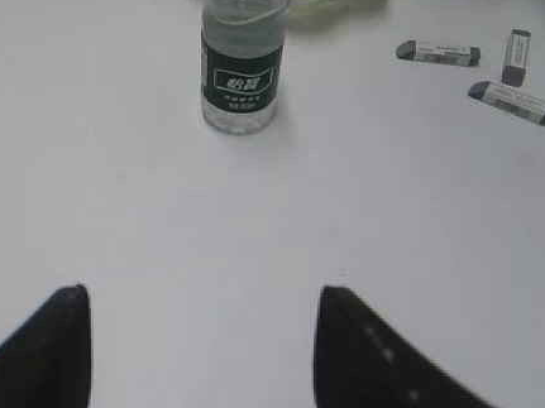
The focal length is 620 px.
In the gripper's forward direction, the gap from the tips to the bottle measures 12.5in.
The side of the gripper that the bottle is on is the right.
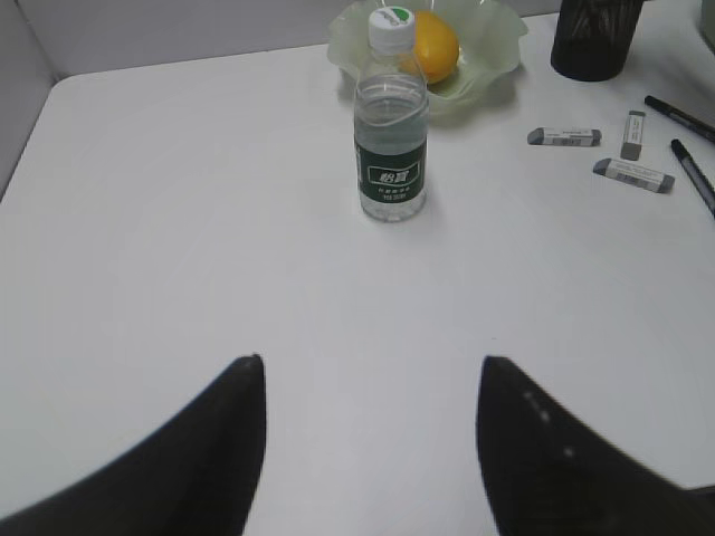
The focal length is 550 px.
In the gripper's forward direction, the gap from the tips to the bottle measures 12.5in.
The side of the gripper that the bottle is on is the right.
